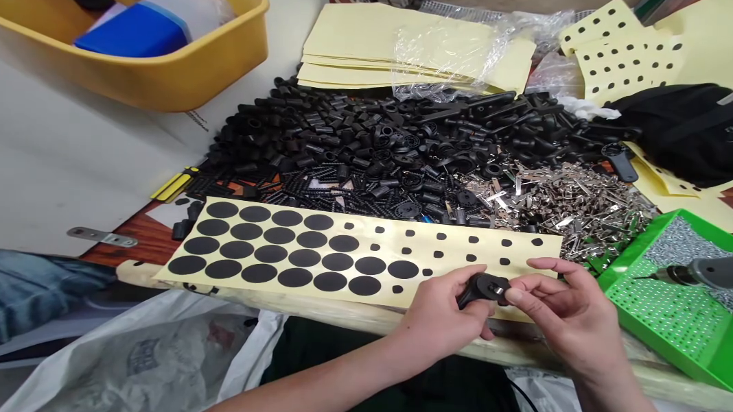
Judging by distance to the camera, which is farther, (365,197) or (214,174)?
(214,174)

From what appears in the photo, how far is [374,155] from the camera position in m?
0.359

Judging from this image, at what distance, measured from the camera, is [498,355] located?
19.8 centimetres

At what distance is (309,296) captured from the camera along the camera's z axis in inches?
10.27

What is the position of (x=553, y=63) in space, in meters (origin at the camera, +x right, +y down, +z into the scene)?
(0.378, -0.387, 0.402)

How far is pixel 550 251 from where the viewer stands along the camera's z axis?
0.236m

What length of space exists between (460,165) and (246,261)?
35.3 centimetres

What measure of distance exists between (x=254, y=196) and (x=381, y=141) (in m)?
0.224

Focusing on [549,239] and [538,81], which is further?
[538,81]

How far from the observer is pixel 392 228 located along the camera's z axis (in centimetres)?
29.5

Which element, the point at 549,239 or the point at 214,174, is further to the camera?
the point at 214,174

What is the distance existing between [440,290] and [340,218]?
0.583 feet

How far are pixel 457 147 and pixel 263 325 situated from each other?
21.14 inches

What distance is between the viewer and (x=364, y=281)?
26.8 centimetres

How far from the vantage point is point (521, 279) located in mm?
198

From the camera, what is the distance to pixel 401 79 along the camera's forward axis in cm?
44.3

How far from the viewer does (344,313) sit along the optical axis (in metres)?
0.244

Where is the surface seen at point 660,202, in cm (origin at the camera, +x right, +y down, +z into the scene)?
(52.0, -1.0, 30.1)

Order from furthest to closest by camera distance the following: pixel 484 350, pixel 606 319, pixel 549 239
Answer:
pixel 549 239 → pixel 484 350 → pixel 606 319

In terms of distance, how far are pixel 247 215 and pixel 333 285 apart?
6.69 inches

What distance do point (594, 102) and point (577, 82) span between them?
0.069m

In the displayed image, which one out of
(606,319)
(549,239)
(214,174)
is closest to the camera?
(606,319)

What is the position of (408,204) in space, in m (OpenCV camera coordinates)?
(0.063, -0.002, 0.314)
